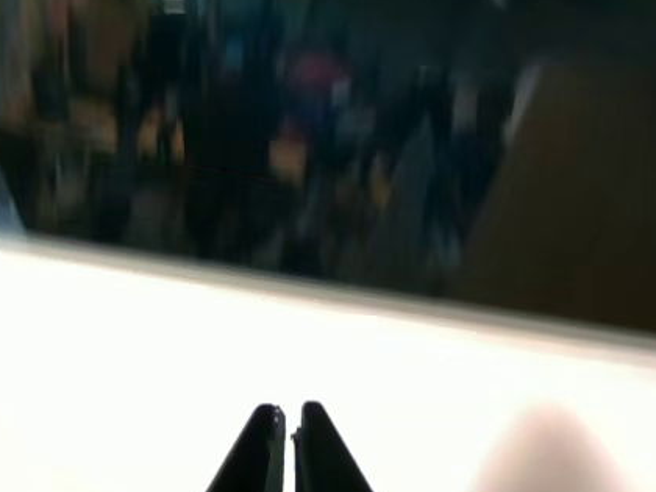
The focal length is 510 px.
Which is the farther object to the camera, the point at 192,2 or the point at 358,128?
the point at 358,128

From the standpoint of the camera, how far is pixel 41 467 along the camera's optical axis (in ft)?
1.553

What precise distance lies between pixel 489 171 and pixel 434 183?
6.0 centimetres

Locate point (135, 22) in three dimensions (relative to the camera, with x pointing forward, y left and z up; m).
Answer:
(0.391, 0.154, 0.178)

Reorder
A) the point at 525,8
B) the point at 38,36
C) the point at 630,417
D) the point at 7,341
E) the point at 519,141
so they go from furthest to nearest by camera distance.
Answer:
1. the point at 630,417
2. the point at 519,141
3. the point at 525,8
4. the point at 7,341
5. the point at 38,36

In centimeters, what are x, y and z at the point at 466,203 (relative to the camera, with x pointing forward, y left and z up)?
(54.3, -14.2, 4.4)

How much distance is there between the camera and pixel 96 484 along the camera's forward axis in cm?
49.9

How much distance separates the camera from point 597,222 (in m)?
0.598

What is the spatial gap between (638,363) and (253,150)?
54.9 cm

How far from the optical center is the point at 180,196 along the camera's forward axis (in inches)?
17.83

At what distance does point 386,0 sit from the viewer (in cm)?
44.0

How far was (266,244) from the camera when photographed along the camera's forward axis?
0.496 metres

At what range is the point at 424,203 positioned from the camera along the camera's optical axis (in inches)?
20.84

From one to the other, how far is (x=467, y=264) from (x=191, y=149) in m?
0.322

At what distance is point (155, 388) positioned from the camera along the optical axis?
474 millimetres

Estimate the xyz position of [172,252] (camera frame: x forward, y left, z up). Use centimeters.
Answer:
(47.0, 14.8, -0.6)

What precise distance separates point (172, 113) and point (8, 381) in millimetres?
282

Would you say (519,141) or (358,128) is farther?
(519,141)

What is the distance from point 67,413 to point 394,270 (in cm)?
35.4

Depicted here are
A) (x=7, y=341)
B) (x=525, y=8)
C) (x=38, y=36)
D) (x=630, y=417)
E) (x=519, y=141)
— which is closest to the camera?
(x=38, y=36)

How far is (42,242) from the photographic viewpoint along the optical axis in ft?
1.411

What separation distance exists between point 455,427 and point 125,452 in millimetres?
372

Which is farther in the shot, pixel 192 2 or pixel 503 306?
pixel 503 306
